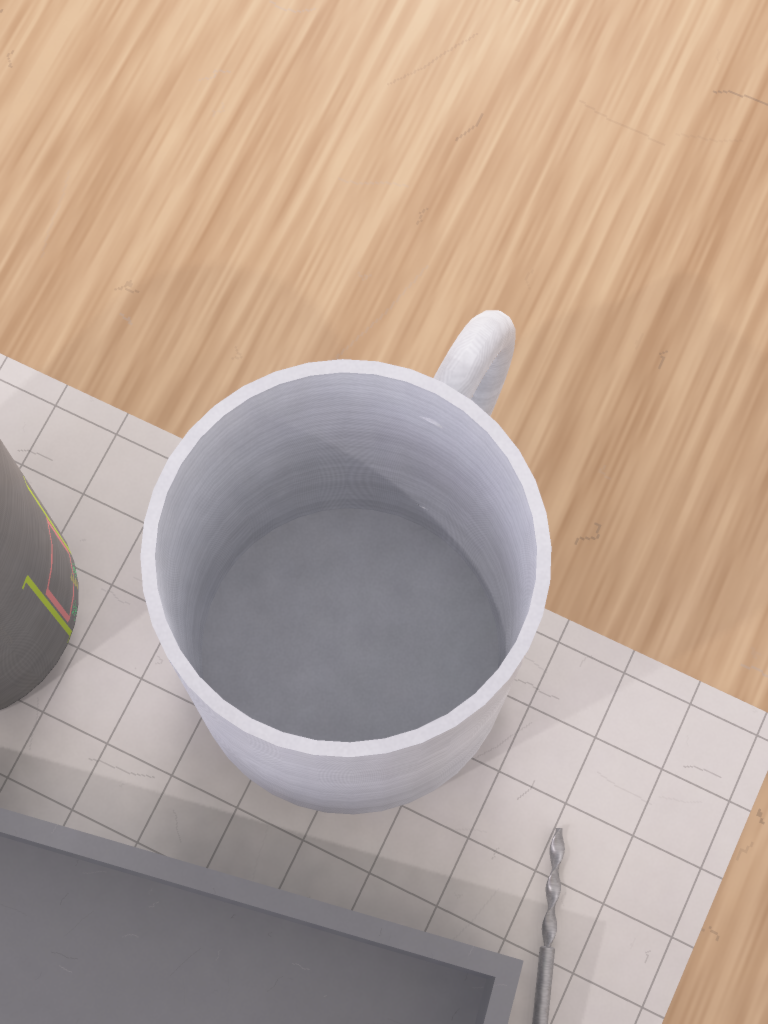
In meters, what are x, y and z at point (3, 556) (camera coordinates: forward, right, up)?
(0.372, -0.083, -0.010)

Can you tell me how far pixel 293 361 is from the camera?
48.4 centimetres

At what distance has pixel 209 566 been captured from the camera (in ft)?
1.43

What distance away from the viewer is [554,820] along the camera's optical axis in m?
0.45

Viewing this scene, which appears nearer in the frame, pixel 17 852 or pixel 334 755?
pixel 334 755

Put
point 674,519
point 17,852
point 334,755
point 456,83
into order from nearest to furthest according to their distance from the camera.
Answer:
point 334,755
point 17,852
point 674,519
point 456,83

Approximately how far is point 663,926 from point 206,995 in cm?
11.8

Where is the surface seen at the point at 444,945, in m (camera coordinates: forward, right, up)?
(0.406, 0.014, -0.103)

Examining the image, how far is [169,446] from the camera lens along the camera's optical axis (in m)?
0.48

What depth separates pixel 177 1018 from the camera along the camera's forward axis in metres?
0.43

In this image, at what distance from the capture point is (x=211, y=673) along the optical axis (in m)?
0.45

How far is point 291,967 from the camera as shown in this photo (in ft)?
1.43

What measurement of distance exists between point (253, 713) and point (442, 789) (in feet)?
0.18

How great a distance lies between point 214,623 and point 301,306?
9.6cm

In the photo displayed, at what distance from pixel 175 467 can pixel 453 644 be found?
12.4cm

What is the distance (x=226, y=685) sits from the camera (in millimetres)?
453

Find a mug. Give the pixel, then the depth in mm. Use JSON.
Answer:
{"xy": [351, 572], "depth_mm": 462}

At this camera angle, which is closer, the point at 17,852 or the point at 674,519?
the point at 17,852
